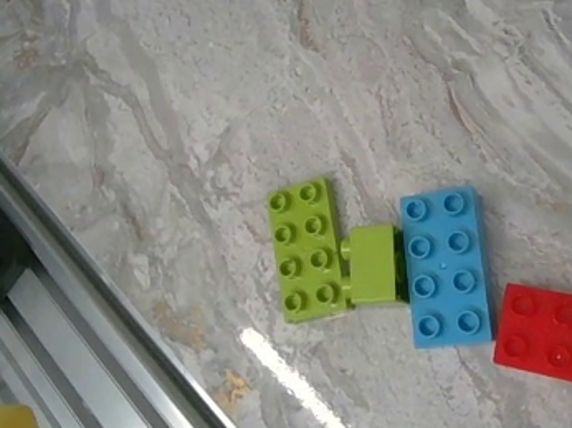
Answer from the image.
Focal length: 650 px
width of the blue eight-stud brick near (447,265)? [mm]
32 millimeters
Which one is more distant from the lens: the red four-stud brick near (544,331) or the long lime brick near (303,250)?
the long lime brick
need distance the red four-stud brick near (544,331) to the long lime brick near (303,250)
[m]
0.114 meters
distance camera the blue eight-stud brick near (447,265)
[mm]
264 millimeters
